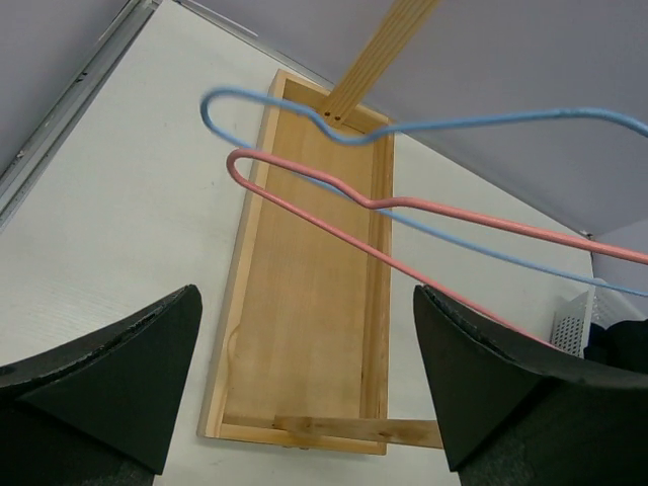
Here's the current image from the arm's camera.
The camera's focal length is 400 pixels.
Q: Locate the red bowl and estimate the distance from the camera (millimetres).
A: There isn't a red bowl in this view.
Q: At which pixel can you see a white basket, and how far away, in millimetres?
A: (573, 323), 777 millimeters
